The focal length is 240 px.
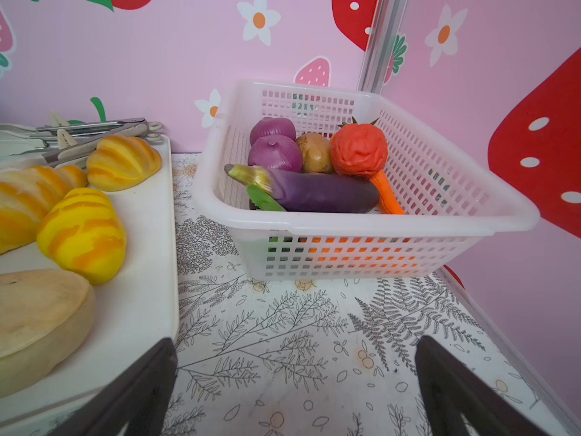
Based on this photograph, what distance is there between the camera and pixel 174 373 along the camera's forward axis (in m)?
0.098

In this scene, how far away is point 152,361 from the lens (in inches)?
3.25

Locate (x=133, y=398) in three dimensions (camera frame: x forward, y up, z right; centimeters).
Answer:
(7.3, -4.9, -4.5)

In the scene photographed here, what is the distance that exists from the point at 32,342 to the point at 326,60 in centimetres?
47.3

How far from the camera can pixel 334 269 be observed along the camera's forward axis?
0.710 feet

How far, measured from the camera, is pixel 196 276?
0.233 metres

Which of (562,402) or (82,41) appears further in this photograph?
(82,41)

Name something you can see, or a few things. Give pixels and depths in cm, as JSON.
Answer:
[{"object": "white tray", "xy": [147, 263], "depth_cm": 22.9}, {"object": "white basket", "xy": [366, 226], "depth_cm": 15.0}]

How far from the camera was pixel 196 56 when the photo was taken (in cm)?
37.3

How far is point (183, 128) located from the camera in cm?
42.5

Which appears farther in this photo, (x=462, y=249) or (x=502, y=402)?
(x=462, y=249)

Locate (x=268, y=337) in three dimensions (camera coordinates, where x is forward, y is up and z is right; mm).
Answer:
(199, -89, -18)

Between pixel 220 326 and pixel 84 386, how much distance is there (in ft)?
0.283

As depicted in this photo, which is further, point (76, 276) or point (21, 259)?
point (21, 259)

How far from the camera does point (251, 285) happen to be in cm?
23.2

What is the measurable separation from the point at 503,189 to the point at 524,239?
0.072m

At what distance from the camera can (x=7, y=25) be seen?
1.016 ft

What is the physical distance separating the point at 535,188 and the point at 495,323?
14.4cm
